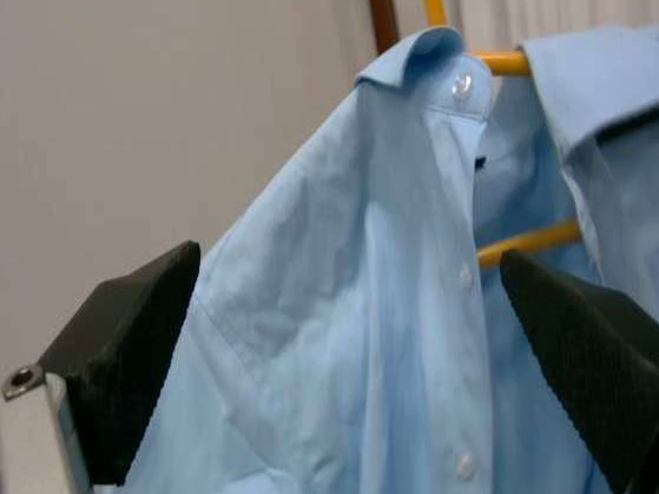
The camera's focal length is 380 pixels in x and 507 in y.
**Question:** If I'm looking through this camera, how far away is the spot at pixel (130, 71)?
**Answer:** 60.2 cm, roughly.

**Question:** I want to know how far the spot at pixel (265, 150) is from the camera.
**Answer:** About 75.7 cm.

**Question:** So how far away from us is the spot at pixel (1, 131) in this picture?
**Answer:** Somewhere near 50.3 cm.

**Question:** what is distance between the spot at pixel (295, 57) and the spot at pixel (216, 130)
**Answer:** About 21.7 cm apart.

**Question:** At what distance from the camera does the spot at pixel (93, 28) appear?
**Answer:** Approximately 57.3 cm.

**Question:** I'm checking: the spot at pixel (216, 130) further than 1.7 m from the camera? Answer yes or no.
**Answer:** no

